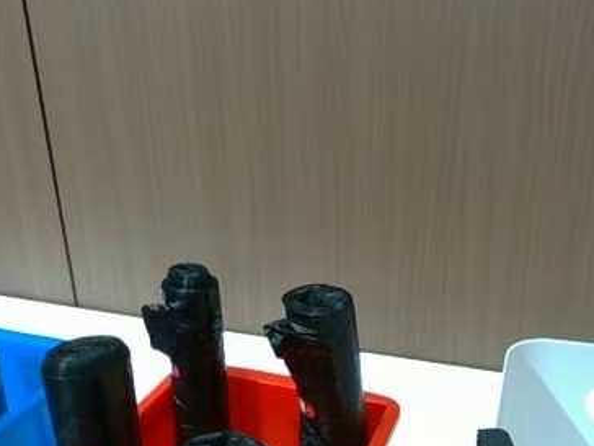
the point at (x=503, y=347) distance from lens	0.61 m.
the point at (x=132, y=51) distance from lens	0.64 m.
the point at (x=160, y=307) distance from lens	0.44 m.
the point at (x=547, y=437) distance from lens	0.45 m.
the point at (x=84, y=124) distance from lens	0.69 m.
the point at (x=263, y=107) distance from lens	0.61 m.
